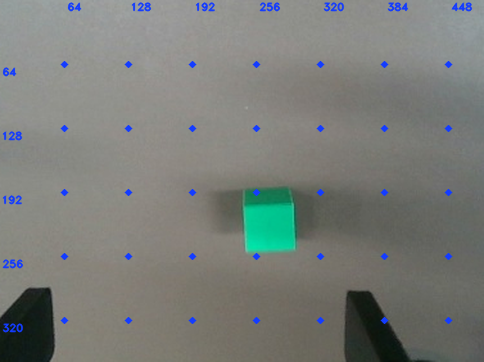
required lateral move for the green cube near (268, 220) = Right.
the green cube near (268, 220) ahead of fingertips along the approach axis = 164 millimeters.
